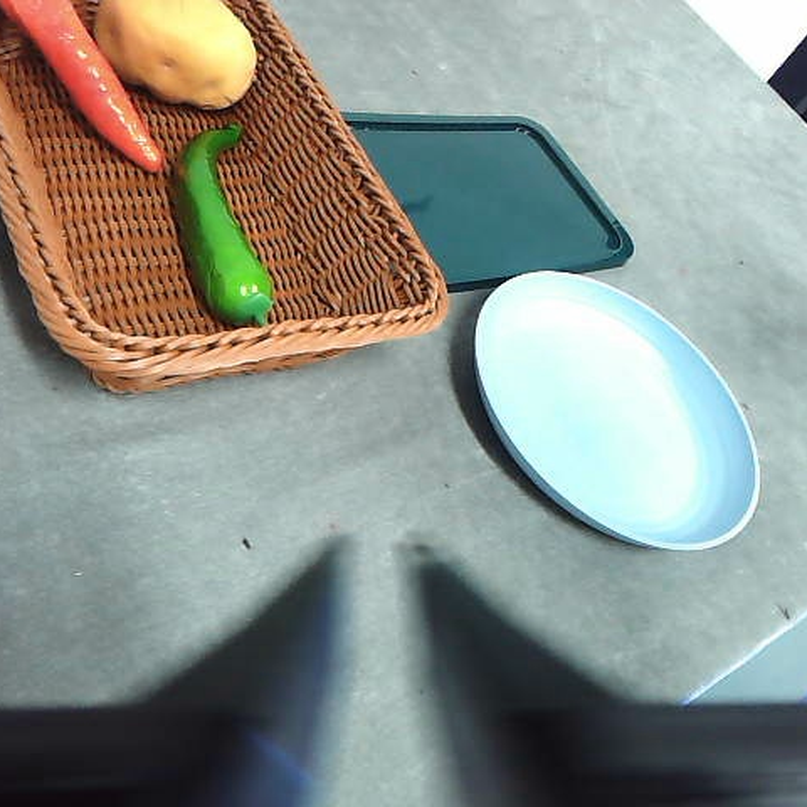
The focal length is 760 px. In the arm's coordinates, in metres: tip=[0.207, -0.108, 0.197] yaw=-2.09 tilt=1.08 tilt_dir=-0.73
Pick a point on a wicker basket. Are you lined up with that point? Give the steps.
Wicker basket: at (384, 219)
Going straight down, the gripper lands at: (185, 798)
Offset right in the image ≈ 0.051 m
Offset up in the image ≈ 0.270 m
Image right, in the arm's axes = (cos(yaw), sin(yaw)) = (cos(-2.09), sin(-2.09)) = (-0.496, -0.868)
Image up, in the arm's axes = (-sin(yaw), cos(yaw)) = (0.868, -0.496)
Move = offset right × image right + offset up × image up = 0.051 × (-0.496, -0.868) + 0.270 × (0.868, -0.496) = (0.209, -0.178) m
New position = tip + move = (0.207, -0.108) + (0.209, -0.178) = (0.416, -0.286) m
Length of the move = √(0.209² + (-0.178)²) = 0.275 m
Lined up (within 0.02 m)? 0.275 ≥ 0.02, so no
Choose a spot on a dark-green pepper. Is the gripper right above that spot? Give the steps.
Dark-green pepper: at (221, 229)
Going straight down, the gripper lands at: (185, 798)
Offset right in the image ≈ -0.030 m, after correcting for the viewing angle (in raw pixels, the point is right of the landing spot)
Offset up in the image ≈ 0.238 m
Image right, in the arm's axes = (cos(yaw), sin(yaw)) = (cos(-2.09), sin(-2.09)) = (-0.496, -0.868)
Image up, in the arm's axes = (-sin(yaw), cos(yaw)) = (0.868, -0.496)
Move = offset right × image right + offset up × image up = -0.030 × (-0.496, -0.868) + 0.238 × (0.868, -0.496) = (0.221, -0.092) m
New position = tip + move = (0.207, -0.108) + (0.221, -0.092) = (0.428, -0.200) m
Length of the move = √(0.221² + (-0.092)²) = 0.239 m
Lined up (within 0.02 m)? 0.239 ≥ 0.02, so no
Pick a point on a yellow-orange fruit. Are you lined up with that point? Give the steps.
Yellow-orange fruit: at (179, 49)
Going straight down, the gripper lands at: (185, 798)
Offset right in the image ≈ -0.071 m
Offset up in the image ≈ 0.351 m
Image right, in the arm's axes = (cos(yaw), sin(yaw)) = (cos(-2.09), sin(-2.09)) = (-0.496, -0.868)
Image up, in the arm's axes = (-sin(yaw), cos(yaw)) = (0.868, -0.496)
Move = offset right × image right + offset up × image up = -0.071 × (-0.496, -0.868) + 0.351 × (0.868, -0.496) = (0.340, -0.112) m
New position = tip + move = (0.207, -0.108) + (0.340, -0.112) = (0.547, -0.220) m
Length of the move = √(0.340² + (-0.112)²) = 0.358 m
Lined up (within 0.02 m)? 0.358 ≥ 0.02, so no
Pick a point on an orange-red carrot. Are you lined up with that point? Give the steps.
Orange-red carrot: at (84, 69)
Going straight down, the gripper lands at: (185, 798)
Offset right in the image ≈ -0.111 m
Offset up in the image ≈ 0.312 m
Image right, in the arm's axes = (cos(yaw), sin(yaw)) = (cos(-2.09), sin(-2.09)) = (-0.496, -0.868)
Image up, in the arm's axes = (-sin(yaw), cos(yaw)) = (0.868, -0.496)
Move = offset right × image right + offset up × image up = -0.111 × (-0.496, -0.868) + 0.312 × (0.868, -0.496) = (0.326, -0.058) m
New position = tip + move = (0.207, -0.108) + (0.326, -0.058) = (0.533, -0.166) m
Length of the move = √(0.326² + (-0.058)²) = 0.331 m
Lined up (within 0.02 m)? 0.331 ≥ 0.02, so no
